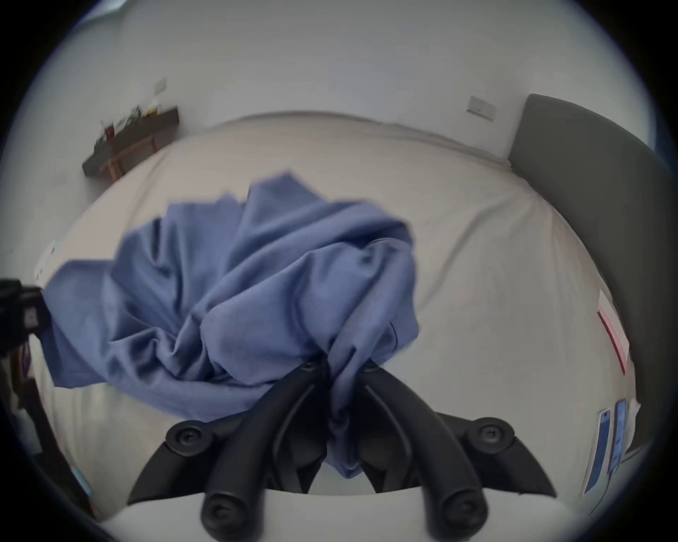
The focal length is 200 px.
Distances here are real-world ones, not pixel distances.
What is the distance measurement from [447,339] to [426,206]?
228 millimetres

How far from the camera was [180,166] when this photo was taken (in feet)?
1.47

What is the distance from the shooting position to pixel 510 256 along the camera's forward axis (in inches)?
9.75

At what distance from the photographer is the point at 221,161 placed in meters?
0.43

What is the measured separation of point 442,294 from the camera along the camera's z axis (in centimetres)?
19.8

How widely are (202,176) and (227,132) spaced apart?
0.58 m

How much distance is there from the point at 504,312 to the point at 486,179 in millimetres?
496

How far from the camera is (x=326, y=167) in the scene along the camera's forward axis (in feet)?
1.25

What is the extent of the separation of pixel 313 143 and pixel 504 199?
55.0 cm

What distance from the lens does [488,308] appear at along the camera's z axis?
0.616 ft

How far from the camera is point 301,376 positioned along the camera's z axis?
83 millimetres

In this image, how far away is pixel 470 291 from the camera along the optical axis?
0.20m

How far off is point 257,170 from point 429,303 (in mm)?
409

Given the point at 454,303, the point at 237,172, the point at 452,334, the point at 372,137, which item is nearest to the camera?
the point at 452,334

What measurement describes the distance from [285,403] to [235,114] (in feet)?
4.99

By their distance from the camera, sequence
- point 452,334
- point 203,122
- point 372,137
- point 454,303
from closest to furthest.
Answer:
point 452,334 < point 454,303 < point 372,137 < point 203,122

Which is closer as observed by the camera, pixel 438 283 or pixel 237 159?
pixel 438 283

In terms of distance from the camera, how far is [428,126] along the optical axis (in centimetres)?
85.6

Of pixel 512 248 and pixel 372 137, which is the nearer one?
pixel 512 248

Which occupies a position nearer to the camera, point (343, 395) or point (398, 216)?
point (343, 395)

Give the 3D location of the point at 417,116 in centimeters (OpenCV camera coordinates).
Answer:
(43.0, -84.9, 82.9)

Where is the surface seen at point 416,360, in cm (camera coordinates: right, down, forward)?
(6.7, 7.6, 15.5)

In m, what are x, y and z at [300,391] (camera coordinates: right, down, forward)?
(-0.016, 0.049, 0.072)
